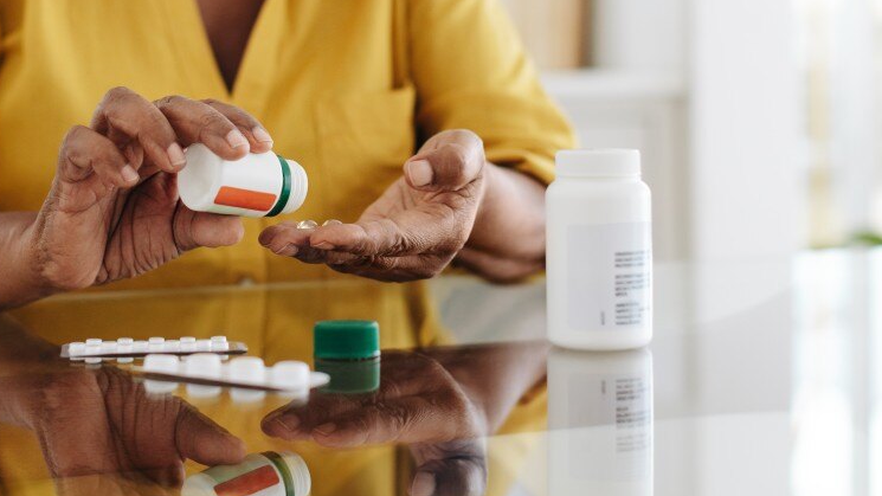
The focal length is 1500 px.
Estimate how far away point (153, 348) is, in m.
0.955
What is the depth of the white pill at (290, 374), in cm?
85.3
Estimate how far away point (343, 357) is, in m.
0.938
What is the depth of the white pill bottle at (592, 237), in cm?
95.8
